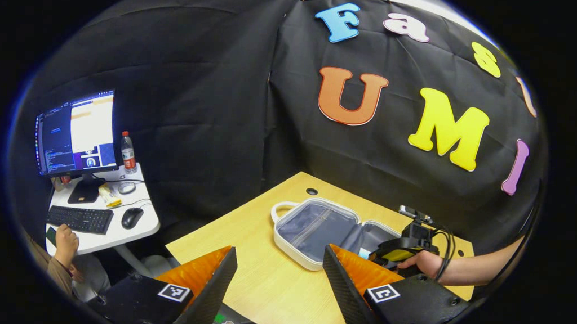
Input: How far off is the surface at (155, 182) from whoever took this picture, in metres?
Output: approx. 0.621 m
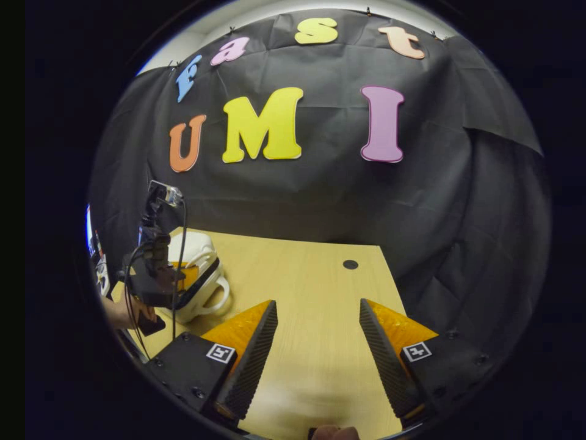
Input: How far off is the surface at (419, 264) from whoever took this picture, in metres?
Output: approx. 0.829 m
